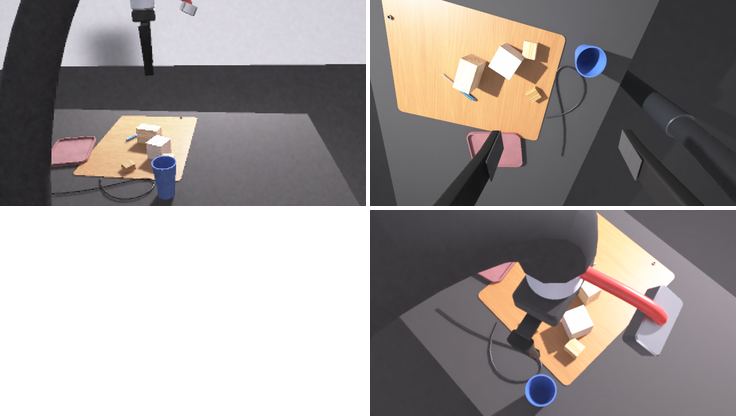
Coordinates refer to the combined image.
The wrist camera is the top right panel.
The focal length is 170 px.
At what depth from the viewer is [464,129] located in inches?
22.64

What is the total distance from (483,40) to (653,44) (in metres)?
1.269

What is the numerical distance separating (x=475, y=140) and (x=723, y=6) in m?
1.712

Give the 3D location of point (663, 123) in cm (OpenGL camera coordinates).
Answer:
(35.6, -6.7, -55.1)

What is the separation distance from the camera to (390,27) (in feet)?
1.427

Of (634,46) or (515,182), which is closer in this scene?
(634,46)

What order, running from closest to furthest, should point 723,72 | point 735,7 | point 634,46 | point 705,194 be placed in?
1. point 634,46
2. point 735,7
3. point 723,72
4. point 705,194

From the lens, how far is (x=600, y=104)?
1.728ft

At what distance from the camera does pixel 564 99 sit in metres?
0.522

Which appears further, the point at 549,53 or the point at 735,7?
the point at 735,7

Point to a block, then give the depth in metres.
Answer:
(529,49), 0.427 metres

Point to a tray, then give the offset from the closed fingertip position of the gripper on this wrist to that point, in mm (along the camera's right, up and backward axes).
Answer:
[510, 147], offset (-157, -121, -439)

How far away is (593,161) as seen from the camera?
178.7 cm

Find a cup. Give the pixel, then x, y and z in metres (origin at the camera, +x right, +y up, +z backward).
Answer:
[589,60], at (0.097, 0.111, -0.452)

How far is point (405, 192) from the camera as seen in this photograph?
719 mm

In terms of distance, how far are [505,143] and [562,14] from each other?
1.445 ft

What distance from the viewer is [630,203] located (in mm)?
2079

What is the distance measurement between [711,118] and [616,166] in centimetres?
96.4

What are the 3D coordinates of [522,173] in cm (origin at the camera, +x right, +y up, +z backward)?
(-11.8, -27.3, -66.4)

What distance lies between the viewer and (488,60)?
0.470 metres

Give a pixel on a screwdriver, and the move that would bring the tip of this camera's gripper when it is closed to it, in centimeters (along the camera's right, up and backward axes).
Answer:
(466, 95), offset (-26.1, 5.5, -34.5)
